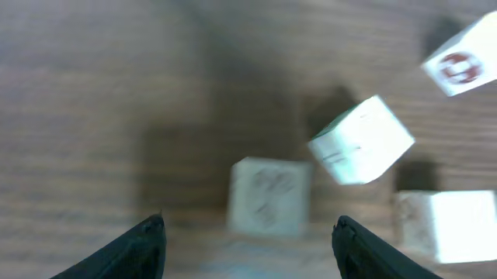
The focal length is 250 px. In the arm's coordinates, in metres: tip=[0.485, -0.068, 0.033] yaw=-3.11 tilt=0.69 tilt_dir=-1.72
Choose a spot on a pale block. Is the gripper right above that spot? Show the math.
Pale block: pixel (267, 193)
Spot straight below the gripper: (244, 225)
Error right in the image: about 0.009 m
Error up in the image: about 0.014 m
Image right, in the arm's axes = (cos(yaw), sin(yaw)) = (cos(-3.11), sin(-3.11)) = (-1.000, -0.032)
Image up, in the arm's axes = (-sin(yaw), cos(yaw)) = (0.032, -1.000)
Move = error right * image right + error up * image up = 0.009 * (-1.000, -0.032) + 0.014 * (0.032, -1.000) = (-0.009, -0.014) m
Goal = tip + move = (0.485, -0.068) + (-0.009, -0.014) = (0.476, -0.082) m
Length of the move = sqrt((-0.009)^2 + (-0.014)^2) = 0.017 m
Lined up (within 0.02 m)? 0.017 < 0.02, so yes
